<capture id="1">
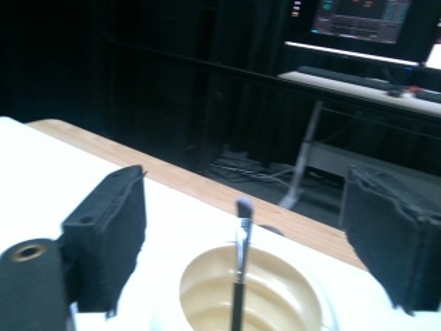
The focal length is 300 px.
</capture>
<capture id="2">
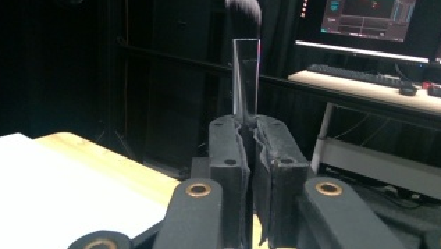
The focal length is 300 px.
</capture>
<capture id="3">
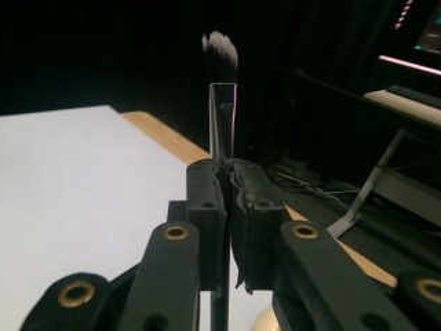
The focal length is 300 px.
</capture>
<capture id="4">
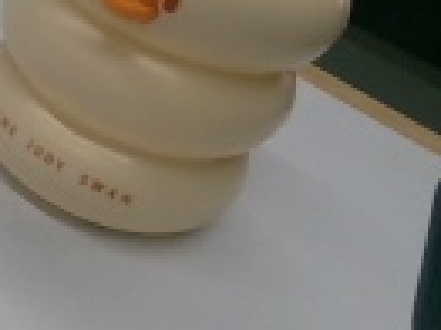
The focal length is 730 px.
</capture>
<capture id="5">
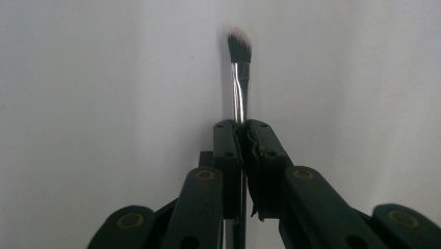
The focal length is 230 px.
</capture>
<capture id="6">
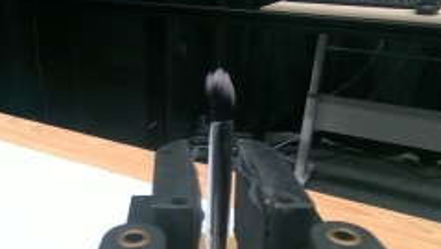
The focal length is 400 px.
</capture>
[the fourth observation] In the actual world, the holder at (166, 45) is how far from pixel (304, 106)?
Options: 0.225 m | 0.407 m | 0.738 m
0.225 m
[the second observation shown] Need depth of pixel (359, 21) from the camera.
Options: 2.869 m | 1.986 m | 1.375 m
1.375 m
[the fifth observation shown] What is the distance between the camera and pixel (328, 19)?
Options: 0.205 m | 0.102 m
0.102 m
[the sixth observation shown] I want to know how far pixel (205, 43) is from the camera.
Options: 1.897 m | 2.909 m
1.897 m
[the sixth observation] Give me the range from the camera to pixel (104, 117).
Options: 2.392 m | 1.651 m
1.651 m
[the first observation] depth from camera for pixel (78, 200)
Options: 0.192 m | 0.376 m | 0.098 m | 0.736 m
0.376 m
